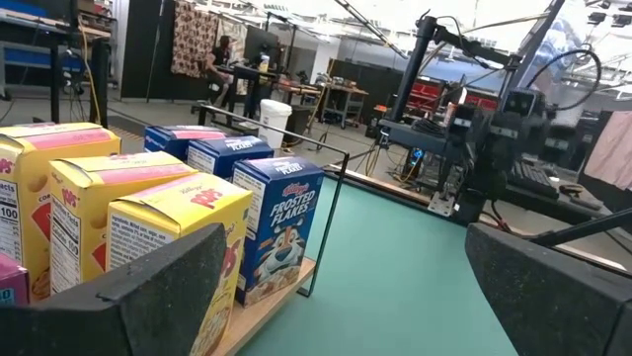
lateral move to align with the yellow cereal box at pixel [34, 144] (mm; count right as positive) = -182
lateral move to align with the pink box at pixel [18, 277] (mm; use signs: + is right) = -106
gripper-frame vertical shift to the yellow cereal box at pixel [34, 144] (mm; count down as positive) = -11
